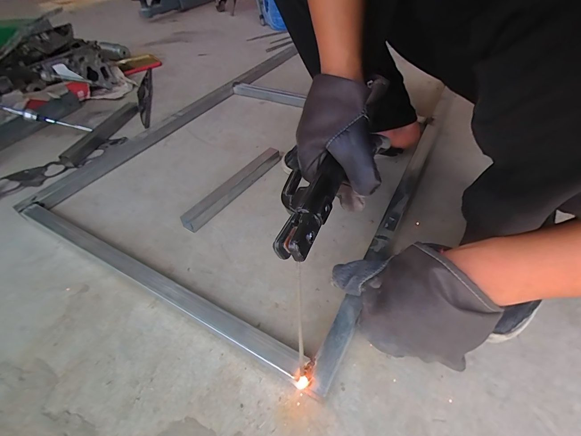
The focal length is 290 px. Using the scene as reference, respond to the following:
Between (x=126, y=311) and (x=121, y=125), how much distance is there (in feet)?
1.836

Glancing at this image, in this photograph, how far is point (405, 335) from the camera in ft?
0.918

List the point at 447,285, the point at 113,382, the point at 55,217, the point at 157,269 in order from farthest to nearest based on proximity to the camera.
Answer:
the point at 55,217 → the point at 157,269 → the point at 113,382 → the point at 447,285

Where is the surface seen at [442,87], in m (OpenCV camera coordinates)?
(0.420, -0.362, 0.813)

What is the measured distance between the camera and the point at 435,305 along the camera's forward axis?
26.7 cm

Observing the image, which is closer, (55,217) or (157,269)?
(157,269)

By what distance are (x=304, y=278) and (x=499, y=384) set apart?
0.795ft

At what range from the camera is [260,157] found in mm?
582

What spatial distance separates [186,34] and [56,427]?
4.949ft

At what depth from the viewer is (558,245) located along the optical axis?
23.2cm

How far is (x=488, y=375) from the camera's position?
12.43 inches

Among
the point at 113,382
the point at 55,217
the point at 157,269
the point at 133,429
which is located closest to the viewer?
the point at 133,429

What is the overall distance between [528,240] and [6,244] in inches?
27.89

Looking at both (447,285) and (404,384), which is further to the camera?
(404,384)

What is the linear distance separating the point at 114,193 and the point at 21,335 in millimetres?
273

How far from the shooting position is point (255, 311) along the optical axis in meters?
0.384

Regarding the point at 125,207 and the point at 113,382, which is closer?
the point at 113,382

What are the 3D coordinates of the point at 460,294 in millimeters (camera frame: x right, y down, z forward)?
(154, 69, 267)

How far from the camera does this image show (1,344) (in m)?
0.371

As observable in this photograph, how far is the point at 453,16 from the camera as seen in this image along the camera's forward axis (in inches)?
12.51

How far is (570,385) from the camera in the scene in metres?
0.304

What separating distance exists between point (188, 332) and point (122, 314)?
99 mm

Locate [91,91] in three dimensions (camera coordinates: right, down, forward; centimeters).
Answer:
(-61.2, -38.8, 90.2)
